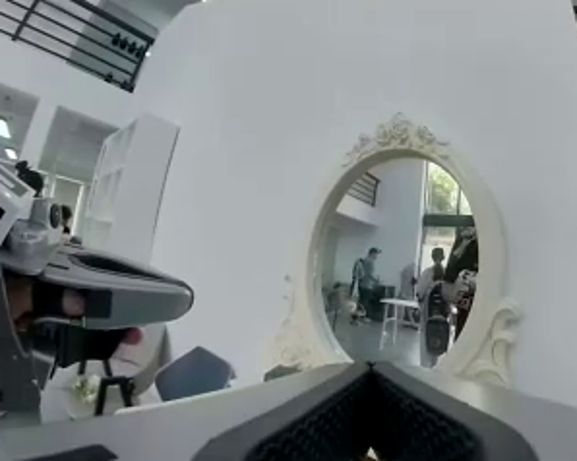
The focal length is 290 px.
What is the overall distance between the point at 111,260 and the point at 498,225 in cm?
61.1

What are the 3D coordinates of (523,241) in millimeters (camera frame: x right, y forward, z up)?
(467, 462, -27)

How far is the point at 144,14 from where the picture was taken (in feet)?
12.832

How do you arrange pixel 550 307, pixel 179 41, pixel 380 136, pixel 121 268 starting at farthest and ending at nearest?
pixel 179 41, pixel 380 136, pixel 550 307, pixel 121 268

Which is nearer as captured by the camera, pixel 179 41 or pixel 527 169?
pixel 527 169

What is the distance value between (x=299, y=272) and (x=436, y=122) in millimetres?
552

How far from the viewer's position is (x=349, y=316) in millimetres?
756

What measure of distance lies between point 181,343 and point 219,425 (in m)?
1.427

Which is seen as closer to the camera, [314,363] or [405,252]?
[405,252]

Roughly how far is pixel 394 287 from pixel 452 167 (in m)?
0.322

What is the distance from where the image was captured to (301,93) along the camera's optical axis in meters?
1.028

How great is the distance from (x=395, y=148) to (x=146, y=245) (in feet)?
5.081

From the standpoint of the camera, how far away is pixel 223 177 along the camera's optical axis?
4.201ft

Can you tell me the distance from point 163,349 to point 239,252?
73.4 cm

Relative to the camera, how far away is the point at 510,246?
480mm

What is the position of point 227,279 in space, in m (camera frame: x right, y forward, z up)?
(-0.231, 1.133, -0.184)

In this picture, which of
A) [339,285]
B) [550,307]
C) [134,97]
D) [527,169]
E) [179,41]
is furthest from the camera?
[134,97]

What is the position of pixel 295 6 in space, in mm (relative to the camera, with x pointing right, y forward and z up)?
(-29, 1226, 1074)

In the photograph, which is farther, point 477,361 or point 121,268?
point 477,361

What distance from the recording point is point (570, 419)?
4.5cm

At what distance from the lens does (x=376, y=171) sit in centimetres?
75.9

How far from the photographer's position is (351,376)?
99mm

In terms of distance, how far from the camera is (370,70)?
819 mm
